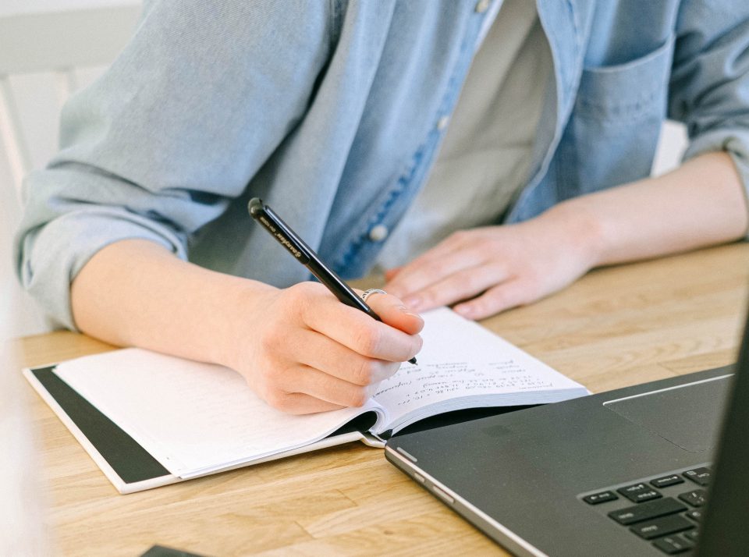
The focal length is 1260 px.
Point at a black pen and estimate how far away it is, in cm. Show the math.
Position in the image: (308, 257)
Endpoints: (250, 202), (414, 360)
Size in the image = √((414 - 250)² + (360 - 202)²) = 228 px
Physical size ≈ 11.3 cm
Depth = focal length × physical size / size in the image = 1260 × 11.3 / 228 = 62.4 cm
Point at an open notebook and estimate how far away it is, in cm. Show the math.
Position in the image: (250, 429)
Endpoints: (67, 425), (582, 386)
Size in the image = √((582 - 67)² + (425 - 386)²) = 516 px
Physical size ≈ 27.7 cm
Depth = focal length × physical size / size in the image = 1260 × 27.7 / 516 = 67.6 cm
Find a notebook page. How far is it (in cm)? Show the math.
Position in the image: (191, 409)
Endpoints: (55, 371), (371, 409)
Size in the image = √((371 - 55)² + (409 - 371)²) = 318 px
Physical size ≈ 16.9 cm
Depth = focal length × physical size / size in the image = 1260 × 16.9 / 318 = 67.0 cm
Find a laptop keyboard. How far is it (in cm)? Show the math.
Position in the image: (658, 508)
Endpoints: (579, 497), (701, 508)
Size in the image = √((701 - 579)² + (508 - 497)²) = 122 px
Physical size ≈ 5.4 cm
Depth = focal length × physical size / size in the image = 1260 × 5.4 / 122 = 55.8 cm
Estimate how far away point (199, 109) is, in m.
0.791
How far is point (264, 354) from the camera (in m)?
0.653
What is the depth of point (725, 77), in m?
1.023
